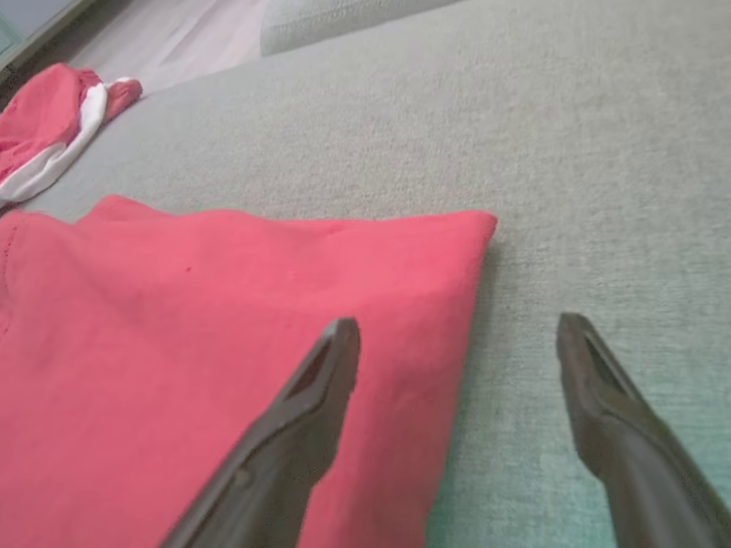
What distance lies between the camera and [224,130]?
328 mm

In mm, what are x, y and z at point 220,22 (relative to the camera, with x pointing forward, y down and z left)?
(1904, -909, 513)

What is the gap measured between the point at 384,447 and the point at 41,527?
0.101 metres

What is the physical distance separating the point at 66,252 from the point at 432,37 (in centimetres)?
22.5

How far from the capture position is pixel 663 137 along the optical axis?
0.165 metres

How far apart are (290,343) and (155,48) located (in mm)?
2207

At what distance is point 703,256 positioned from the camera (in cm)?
13.2

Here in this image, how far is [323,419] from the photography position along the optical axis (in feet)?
0.269

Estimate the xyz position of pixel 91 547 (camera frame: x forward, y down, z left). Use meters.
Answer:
(0.135, 0.071, 0.070)

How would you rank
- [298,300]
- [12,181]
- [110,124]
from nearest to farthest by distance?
[298,300] → [12,181] → [110,124]

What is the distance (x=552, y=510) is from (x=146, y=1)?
121.10 inches

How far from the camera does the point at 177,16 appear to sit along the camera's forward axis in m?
2.201

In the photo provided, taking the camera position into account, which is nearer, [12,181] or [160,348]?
[160,348]

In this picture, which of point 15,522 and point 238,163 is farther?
point 238,163

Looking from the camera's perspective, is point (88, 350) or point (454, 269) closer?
point (454, 269)

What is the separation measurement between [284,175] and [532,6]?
6.83 inches

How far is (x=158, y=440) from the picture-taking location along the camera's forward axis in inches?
5.76

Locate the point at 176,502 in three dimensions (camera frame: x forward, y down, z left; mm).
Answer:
(131, 58, 47)

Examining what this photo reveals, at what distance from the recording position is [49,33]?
7.741ft

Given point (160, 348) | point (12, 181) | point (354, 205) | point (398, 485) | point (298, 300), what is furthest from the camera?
point (12, 181)

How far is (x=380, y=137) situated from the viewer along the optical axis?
242 millimetres

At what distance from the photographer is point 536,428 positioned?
128 mm

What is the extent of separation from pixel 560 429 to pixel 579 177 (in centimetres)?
9.3
